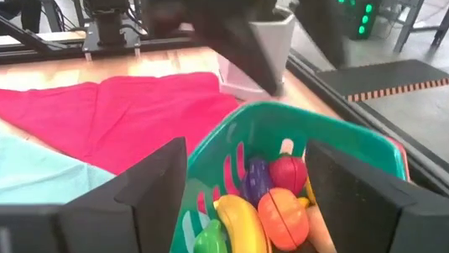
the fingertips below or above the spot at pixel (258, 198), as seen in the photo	above
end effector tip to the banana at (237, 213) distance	17.2 centimeters
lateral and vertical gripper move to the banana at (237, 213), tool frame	right 0.5 centimeters and down 12.8 centimeters
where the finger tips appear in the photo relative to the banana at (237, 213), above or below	above
